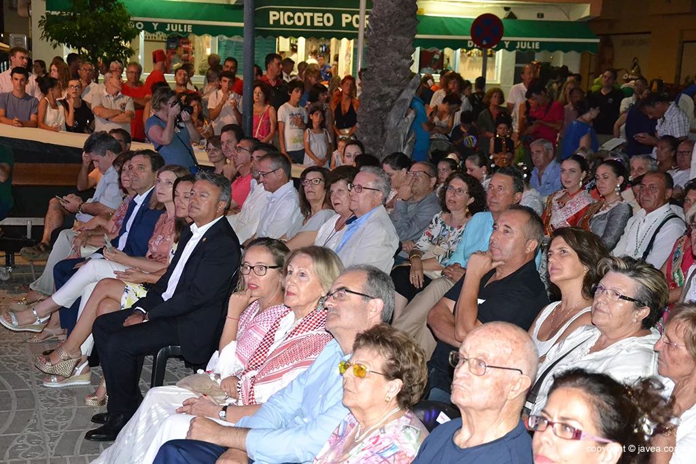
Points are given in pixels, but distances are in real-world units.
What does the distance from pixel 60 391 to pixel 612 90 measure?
33.7ft

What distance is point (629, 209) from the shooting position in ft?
21.2

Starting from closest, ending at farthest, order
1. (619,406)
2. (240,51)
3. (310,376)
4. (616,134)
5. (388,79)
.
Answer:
(619,406) < (310,376) < (388,79) < (616,134) < (240,51)

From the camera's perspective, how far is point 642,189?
6113mm

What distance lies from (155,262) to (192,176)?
2.47ft

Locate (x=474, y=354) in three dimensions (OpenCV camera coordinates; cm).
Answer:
(41, 40, 268)

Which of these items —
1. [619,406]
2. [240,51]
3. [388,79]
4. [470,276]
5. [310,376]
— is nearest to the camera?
[619,406]

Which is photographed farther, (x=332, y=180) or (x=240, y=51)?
(x=240, y=51)

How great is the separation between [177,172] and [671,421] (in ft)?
14.4

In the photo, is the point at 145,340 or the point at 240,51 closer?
the point at 145,340

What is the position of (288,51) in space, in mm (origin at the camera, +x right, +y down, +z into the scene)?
(-1589, -4832, 22297)

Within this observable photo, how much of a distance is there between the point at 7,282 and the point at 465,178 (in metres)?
4.96

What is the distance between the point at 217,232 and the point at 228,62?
9.10 m

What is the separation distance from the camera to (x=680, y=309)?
3254 millimetres

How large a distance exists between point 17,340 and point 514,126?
429 inches

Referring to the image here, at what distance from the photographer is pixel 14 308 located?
278 inches

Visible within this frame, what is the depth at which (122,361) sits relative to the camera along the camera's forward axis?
5.09 metres

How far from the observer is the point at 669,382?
3.20m

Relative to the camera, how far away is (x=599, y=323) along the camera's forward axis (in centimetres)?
352

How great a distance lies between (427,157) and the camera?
402 inches

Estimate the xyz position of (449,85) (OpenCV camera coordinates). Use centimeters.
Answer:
(161, -231, 1320)

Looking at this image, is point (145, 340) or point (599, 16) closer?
point (145, 340)

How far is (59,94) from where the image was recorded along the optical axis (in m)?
11.7
